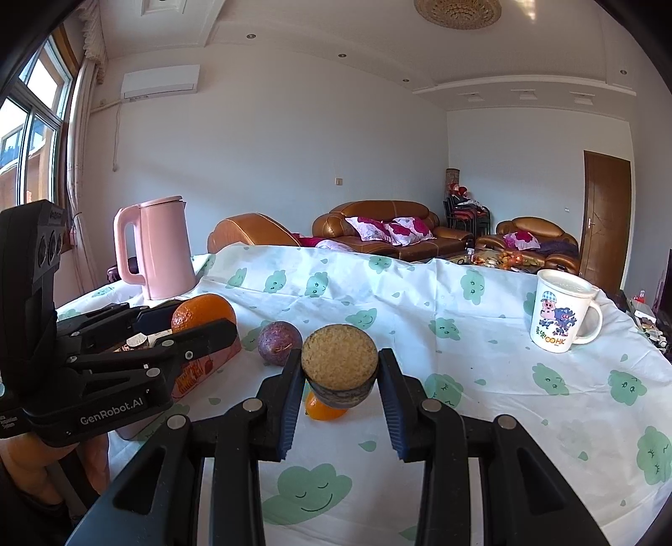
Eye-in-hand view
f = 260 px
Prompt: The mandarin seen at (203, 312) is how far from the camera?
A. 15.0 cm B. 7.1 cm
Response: A

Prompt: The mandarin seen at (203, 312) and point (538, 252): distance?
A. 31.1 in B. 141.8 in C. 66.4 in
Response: B

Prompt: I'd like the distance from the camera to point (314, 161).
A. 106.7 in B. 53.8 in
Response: A

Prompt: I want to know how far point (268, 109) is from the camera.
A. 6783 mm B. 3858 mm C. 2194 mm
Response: C

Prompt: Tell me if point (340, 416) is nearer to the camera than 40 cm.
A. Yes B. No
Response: A

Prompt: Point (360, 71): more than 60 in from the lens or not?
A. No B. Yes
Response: B

